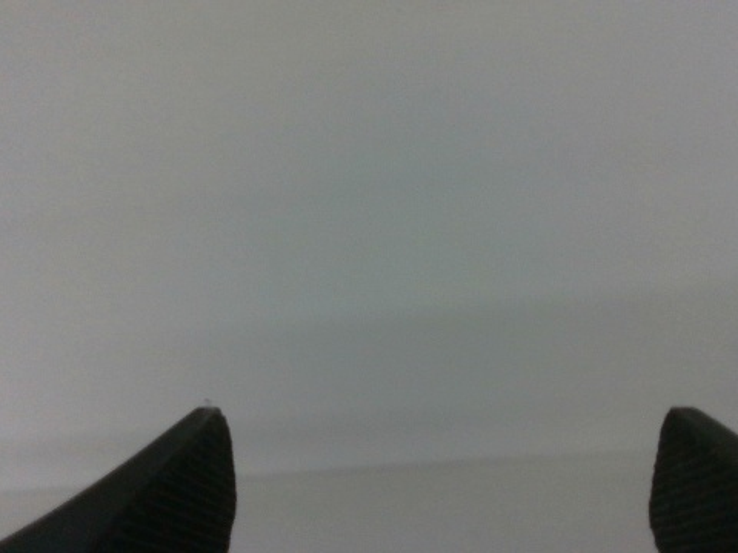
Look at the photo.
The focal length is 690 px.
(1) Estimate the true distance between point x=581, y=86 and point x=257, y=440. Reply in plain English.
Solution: Close to 443 mm.
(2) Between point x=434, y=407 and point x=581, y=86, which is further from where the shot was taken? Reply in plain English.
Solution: Point x=434, y=407 is the farther one.
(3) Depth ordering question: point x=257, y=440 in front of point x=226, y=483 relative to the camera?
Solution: No
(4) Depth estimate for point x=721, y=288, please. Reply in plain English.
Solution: I'd say 583 mm.
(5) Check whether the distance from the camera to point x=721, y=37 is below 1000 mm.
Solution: Yes
